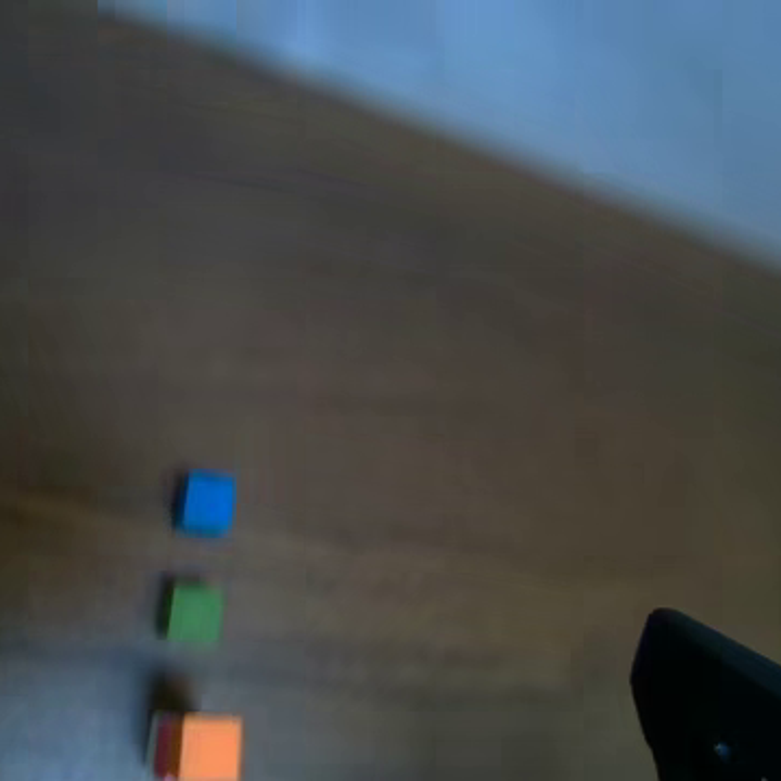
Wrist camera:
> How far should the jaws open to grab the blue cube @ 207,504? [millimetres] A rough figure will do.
My estimate is 31 millimetres.
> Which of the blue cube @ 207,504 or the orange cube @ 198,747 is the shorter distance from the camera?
The orange cube, by the look of it.
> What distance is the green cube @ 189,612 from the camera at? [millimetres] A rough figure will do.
Looks like 374 millimetres.
